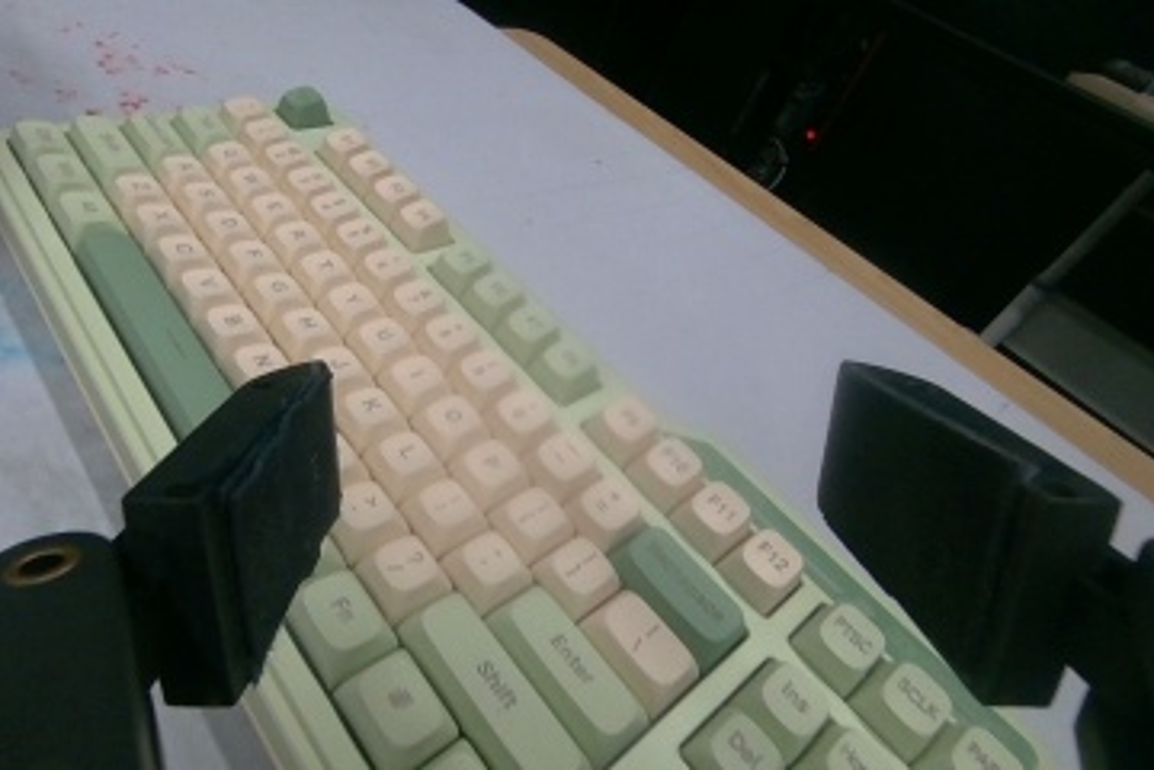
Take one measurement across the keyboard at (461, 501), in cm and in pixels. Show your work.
True size: about 14.0 cm
Endpoints: (260, 729), (594, 353)
Apparent size = sqrt((594 - 260)^2 + (729 - 353)^2) = 503 px
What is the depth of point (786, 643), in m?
0.182
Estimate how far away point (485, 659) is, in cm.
15.5
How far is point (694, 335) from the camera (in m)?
0.330
